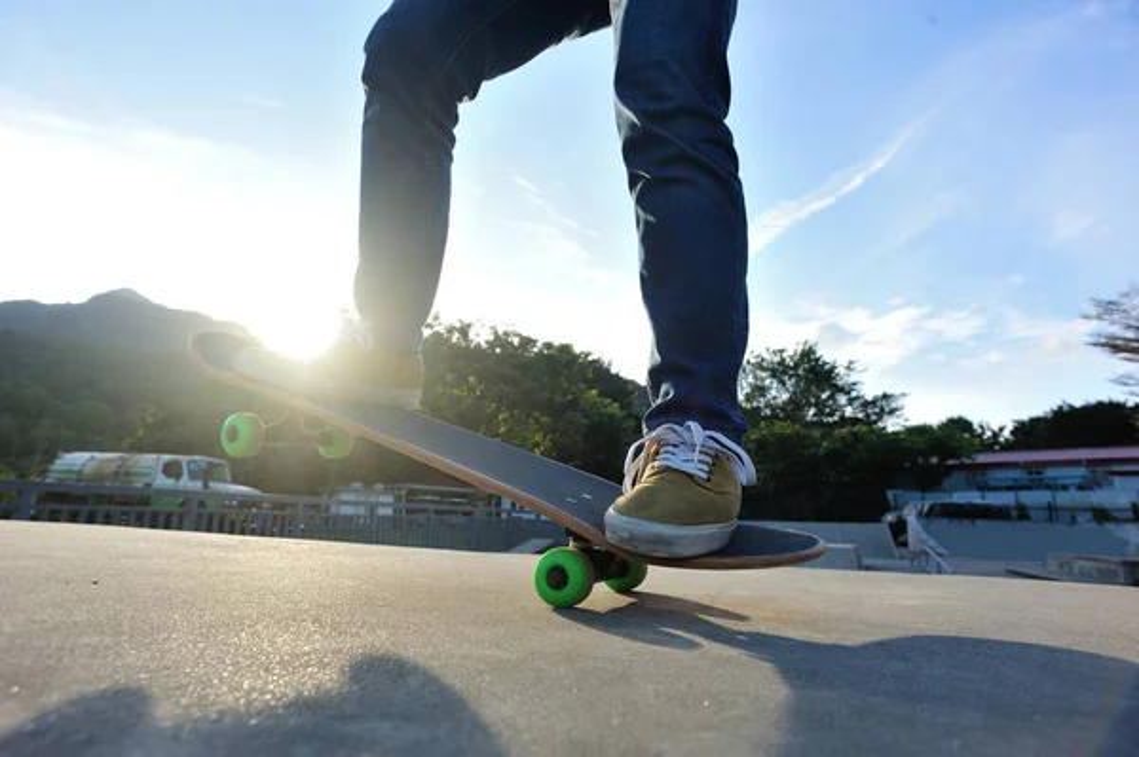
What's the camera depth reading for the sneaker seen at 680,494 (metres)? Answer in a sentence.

Its depth is about 0.752m.

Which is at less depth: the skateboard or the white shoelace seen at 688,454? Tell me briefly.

Looks like the white shoelace.

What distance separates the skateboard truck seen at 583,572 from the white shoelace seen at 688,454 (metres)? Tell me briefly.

Roughly 0.162m in a straight line.

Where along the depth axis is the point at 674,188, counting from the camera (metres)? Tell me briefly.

Close to 0.828m.

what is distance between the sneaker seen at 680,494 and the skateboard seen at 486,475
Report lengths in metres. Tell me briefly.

Roughly 0.248m in a straight line.

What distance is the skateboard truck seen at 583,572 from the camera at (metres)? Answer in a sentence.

It's 0.833m away.

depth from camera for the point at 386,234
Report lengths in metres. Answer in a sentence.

That's 1.073m.

